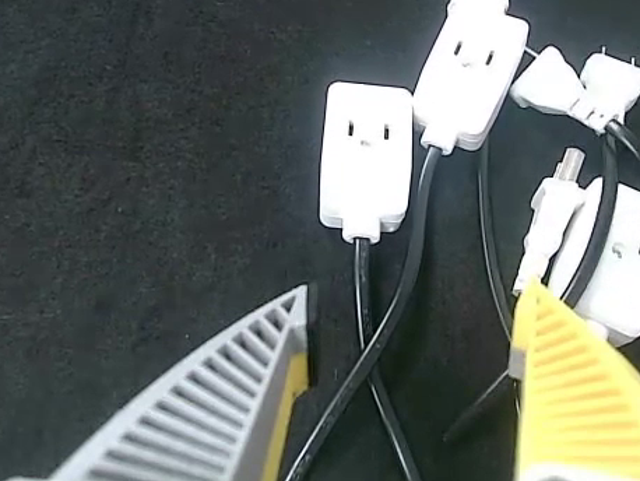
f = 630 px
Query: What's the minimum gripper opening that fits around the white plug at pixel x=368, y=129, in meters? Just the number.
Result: 0.029
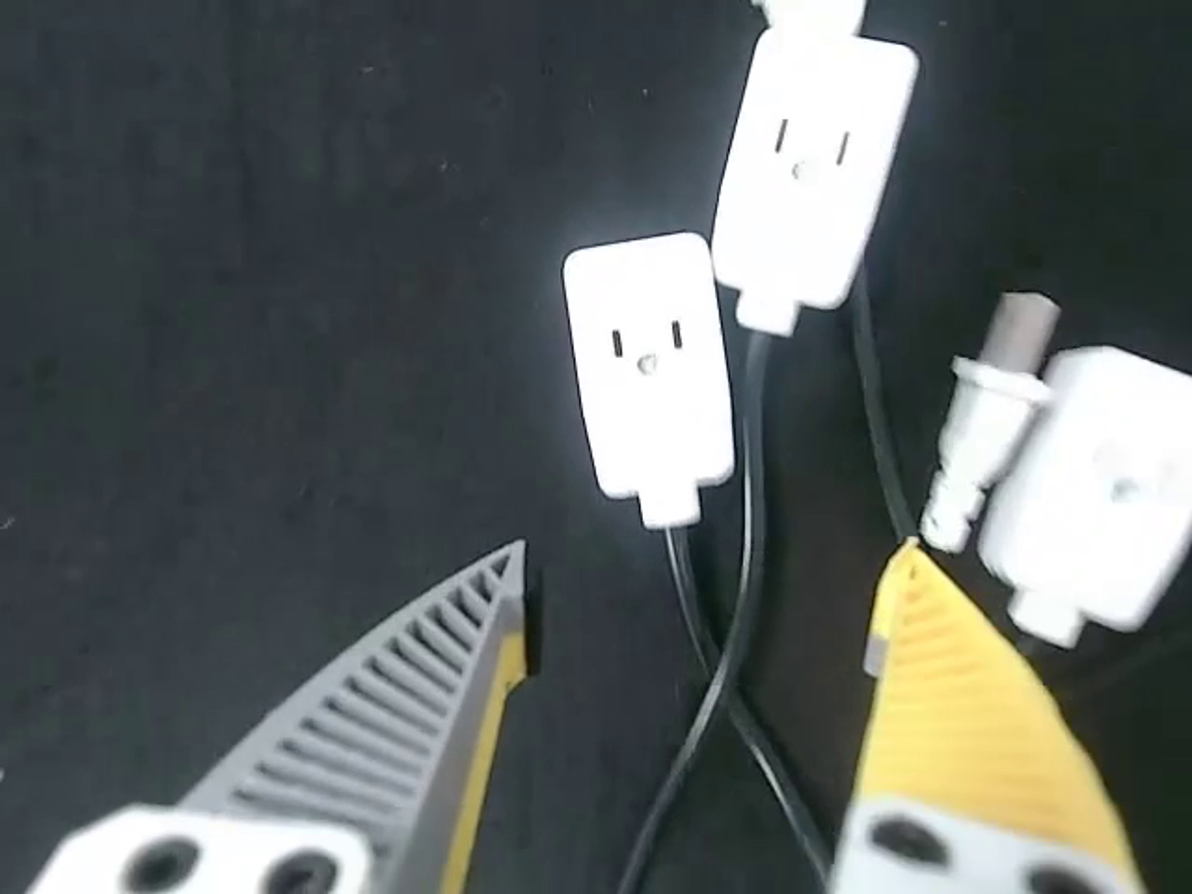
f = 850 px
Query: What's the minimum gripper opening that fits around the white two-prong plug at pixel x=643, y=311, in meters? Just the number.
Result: 0.030
